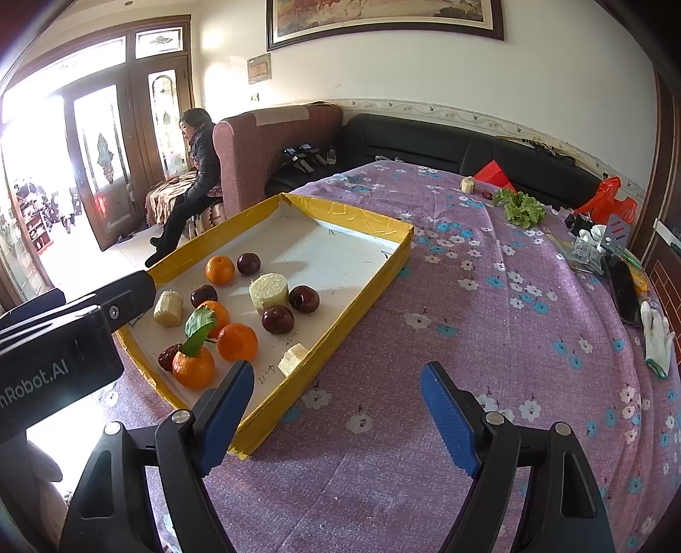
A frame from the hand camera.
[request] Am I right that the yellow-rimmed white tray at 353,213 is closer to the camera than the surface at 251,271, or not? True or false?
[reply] false
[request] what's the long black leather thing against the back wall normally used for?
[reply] it's normally used for sitting on.
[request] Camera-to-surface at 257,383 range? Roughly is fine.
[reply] 8 inches
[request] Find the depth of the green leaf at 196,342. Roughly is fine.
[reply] 7 inches
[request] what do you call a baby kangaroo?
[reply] a joey
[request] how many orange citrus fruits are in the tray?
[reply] there are four of them.
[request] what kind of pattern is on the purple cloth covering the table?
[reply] it has little white and blue flowers all over it.
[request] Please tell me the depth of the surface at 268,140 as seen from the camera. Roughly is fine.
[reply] 49 inches
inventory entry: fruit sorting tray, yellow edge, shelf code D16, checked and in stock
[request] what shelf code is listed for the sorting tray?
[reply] the shelf code is D16.
